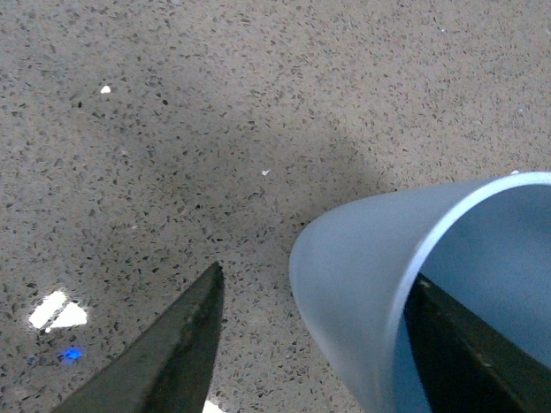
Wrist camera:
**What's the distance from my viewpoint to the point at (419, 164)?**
about 20.8 centimetres

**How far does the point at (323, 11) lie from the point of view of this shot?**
about 19.7 centimetres

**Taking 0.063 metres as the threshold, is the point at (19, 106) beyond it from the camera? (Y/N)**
Y

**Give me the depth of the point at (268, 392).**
about 16.0 centimetres

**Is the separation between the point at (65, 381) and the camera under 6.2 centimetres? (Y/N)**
N

